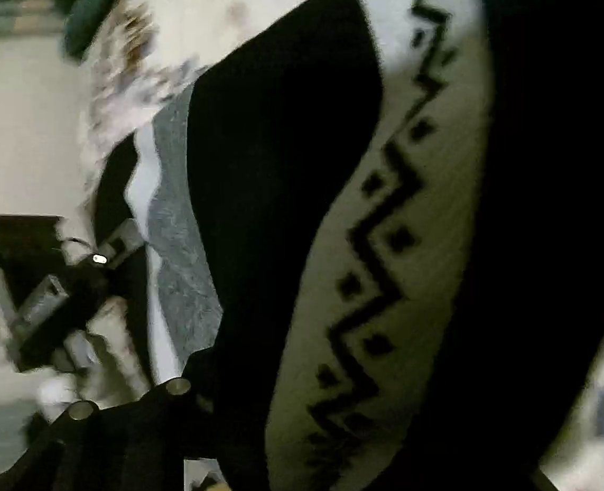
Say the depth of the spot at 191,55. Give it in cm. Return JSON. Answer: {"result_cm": 24.2}
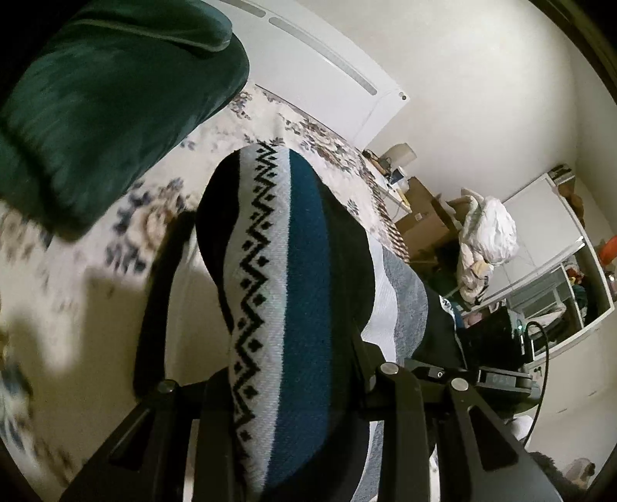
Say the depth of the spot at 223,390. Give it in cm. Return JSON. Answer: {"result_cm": 6.8}
